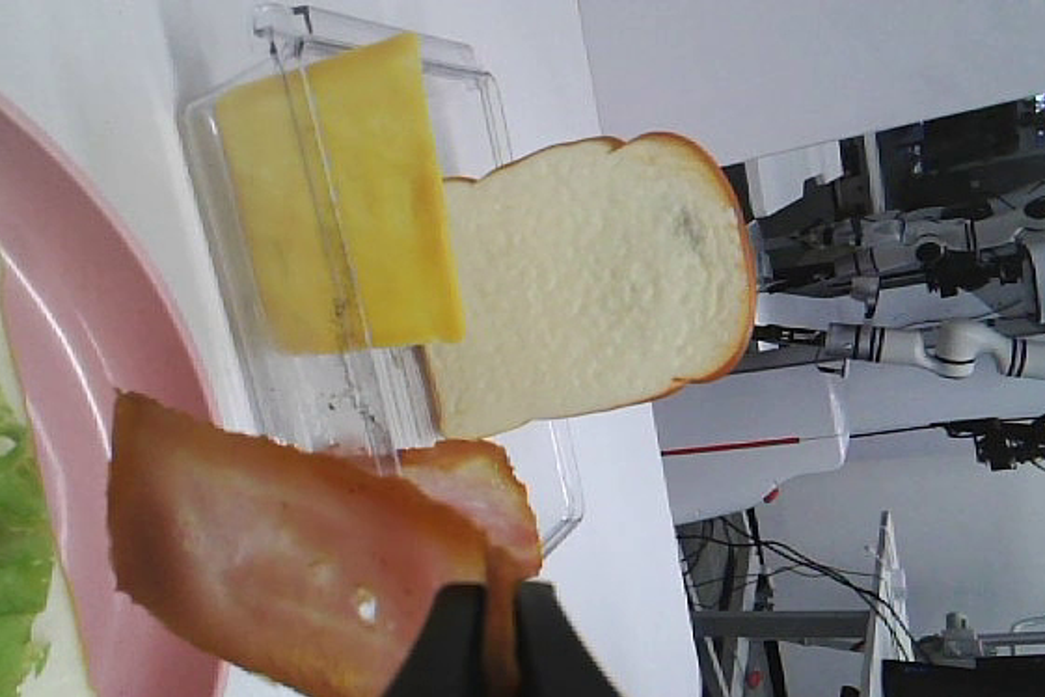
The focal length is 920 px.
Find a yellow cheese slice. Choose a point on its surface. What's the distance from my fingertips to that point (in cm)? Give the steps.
Where the fingertips would meet: at (487, 647), depth ≈ 12.1 cm
Yellow cheese slice: at (382, 233), depth ≈ 25.3 cm
Forward = object depth - fingertip depth = 25.3 - 12.1 = 13.2 cm
Right of the fingertips ≈ -2.9 cm
Down from the fingertips ≈ -7.9 cm
Distance = √(forward² + right² + down²) = √(13.2² + (-2.9)² + (-7.9)²) = 15.7 cm
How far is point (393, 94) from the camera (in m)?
0.242
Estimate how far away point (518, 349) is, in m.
0.362
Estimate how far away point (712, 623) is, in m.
2.917
